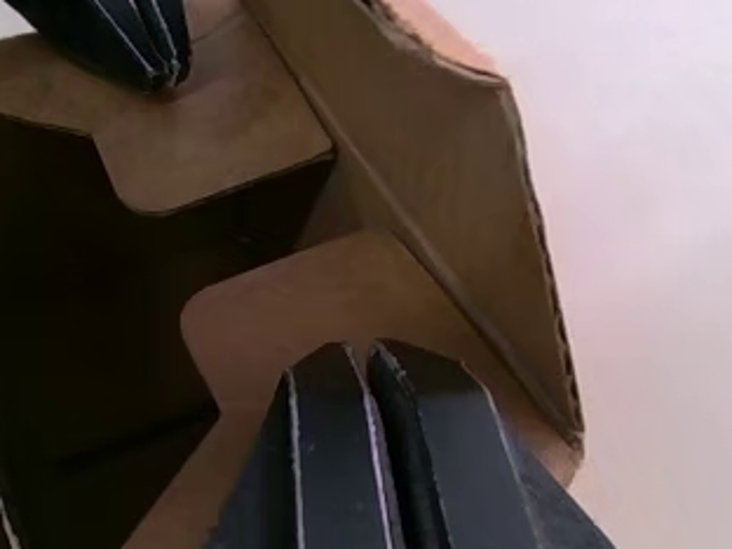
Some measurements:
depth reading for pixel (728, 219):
8 inches
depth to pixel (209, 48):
6 inches
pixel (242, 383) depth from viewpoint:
4 inches
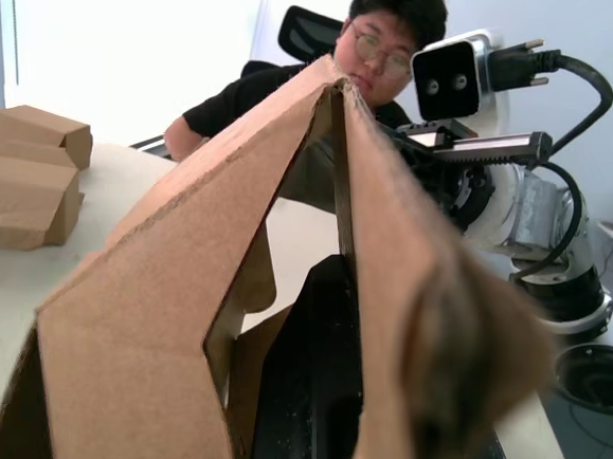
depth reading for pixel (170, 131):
37 inches
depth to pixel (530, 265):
12 inches
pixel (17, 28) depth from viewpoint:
31 inches
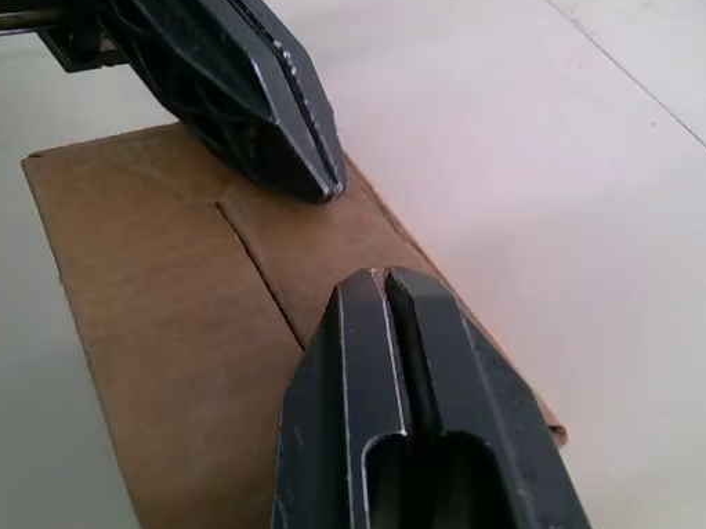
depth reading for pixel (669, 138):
10 inches
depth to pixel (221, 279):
4 inches
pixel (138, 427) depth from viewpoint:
3 inches
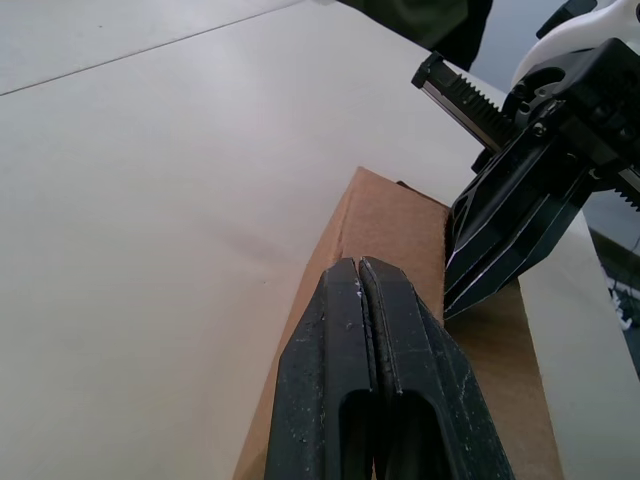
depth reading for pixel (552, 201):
5 inches
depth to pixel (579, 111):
5 inches
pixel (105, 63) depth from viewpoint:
10 inches
